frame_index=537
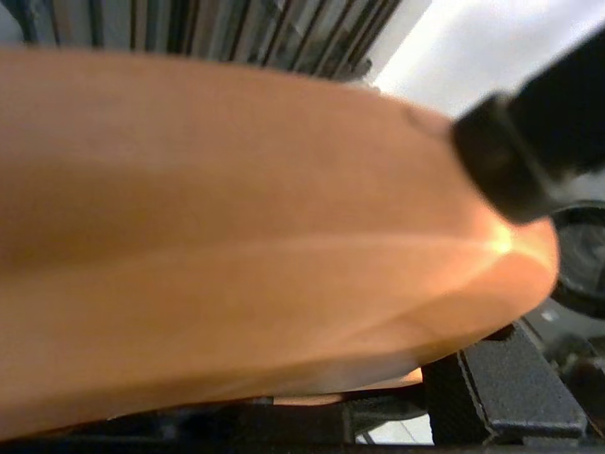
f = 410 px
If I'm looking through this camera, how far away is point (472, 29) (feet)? 4.2
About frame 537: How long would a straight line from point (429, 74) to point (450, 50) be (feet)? 0.4
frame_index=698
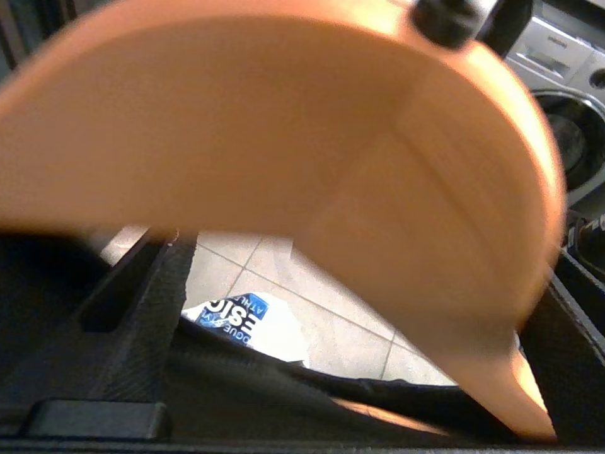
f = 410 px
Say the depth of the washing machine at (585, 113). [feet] 3.8
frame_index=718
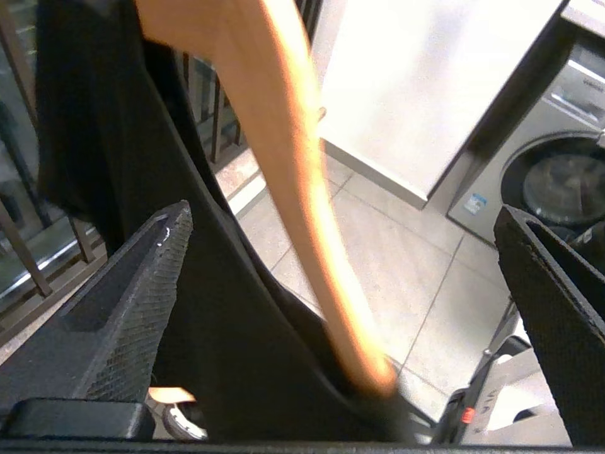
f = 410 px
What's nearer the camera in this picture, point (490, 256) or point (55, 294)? point (55, 294)
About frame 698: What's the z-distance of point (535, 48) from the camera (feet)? 3.8
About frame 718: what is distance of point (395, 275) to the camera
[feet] 5.6
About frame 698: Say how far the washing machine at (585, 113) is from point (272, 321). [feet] 3.5
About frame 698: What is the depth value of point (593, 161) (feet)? 4.0
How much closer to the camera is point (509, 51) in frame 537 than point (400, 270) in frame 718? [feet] 1.7
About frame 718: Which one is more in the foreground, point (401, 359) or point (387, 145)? point (401, 359)
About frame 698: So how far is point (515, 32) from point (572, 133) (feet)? 1.1
